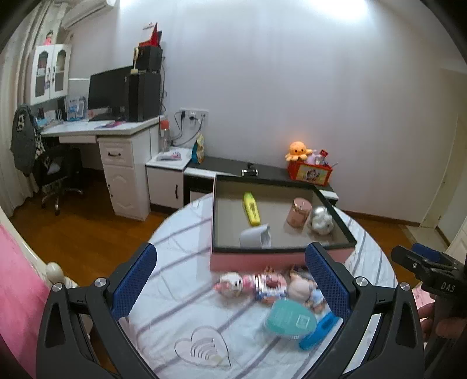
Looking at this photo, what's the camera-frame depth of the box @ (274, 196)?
Maybe 47.0 centimeters.

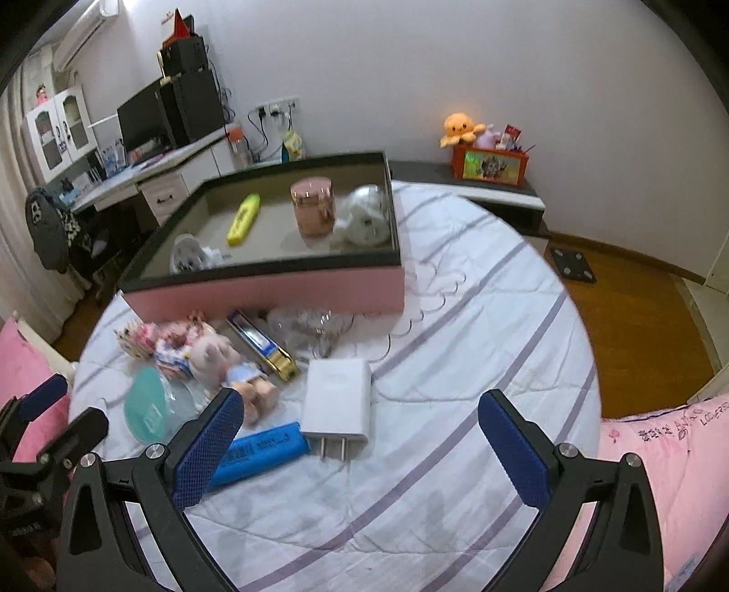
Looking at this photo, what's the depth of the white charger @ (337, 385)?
Maybe 16.5 centimeters.

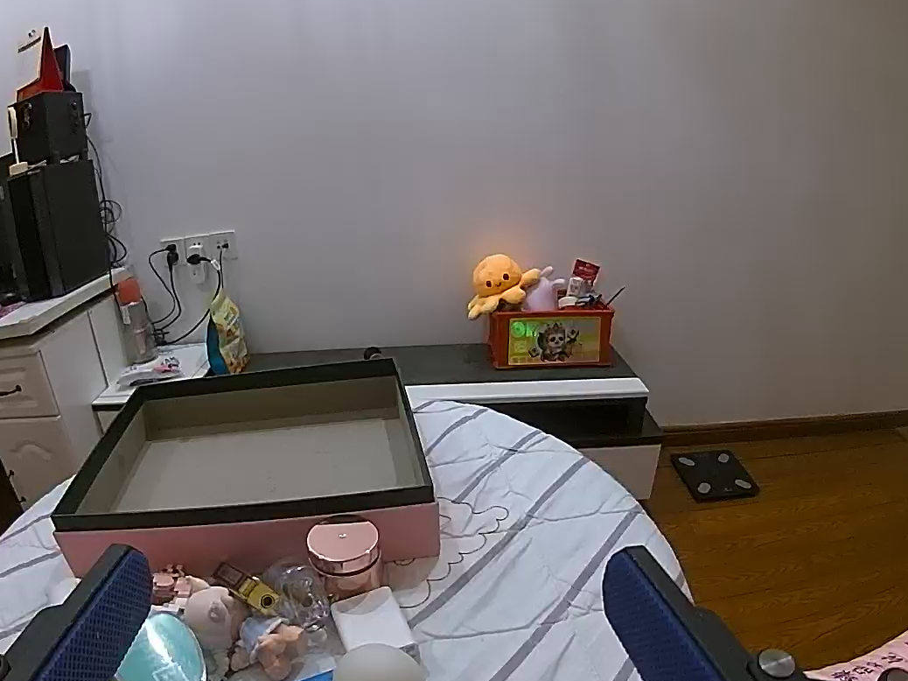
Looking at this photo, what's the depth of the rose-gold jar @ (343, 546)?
Maybe 31.3 centimeters.

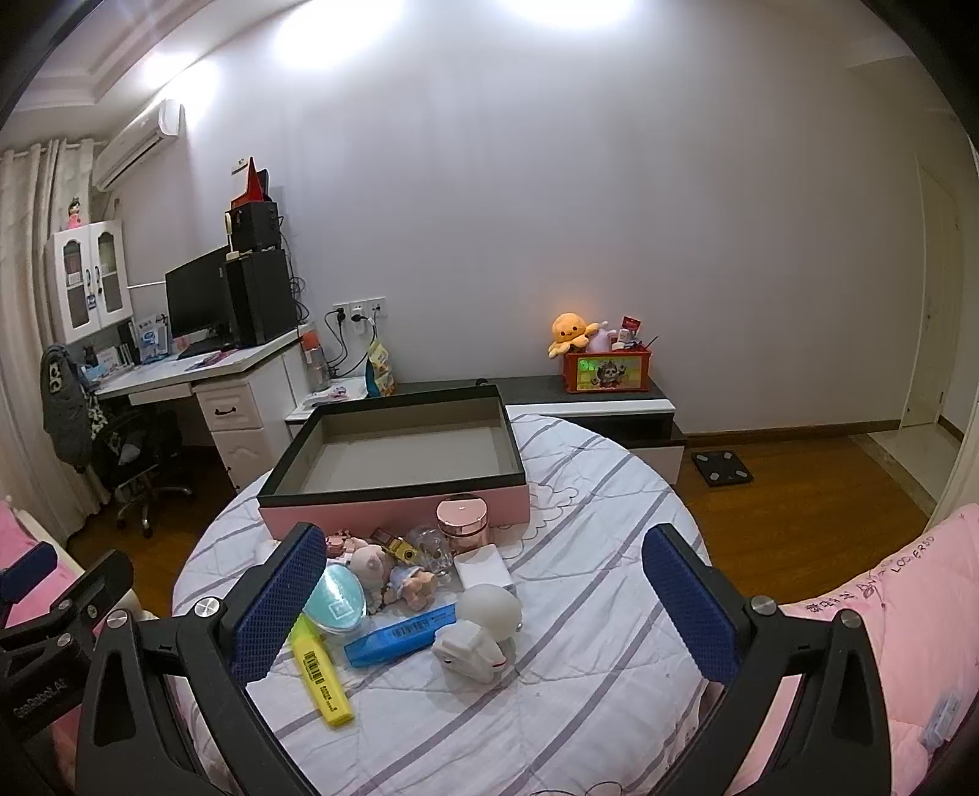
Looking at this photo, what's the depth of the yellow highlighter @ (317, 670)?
Maybe 20.7 centimeters.

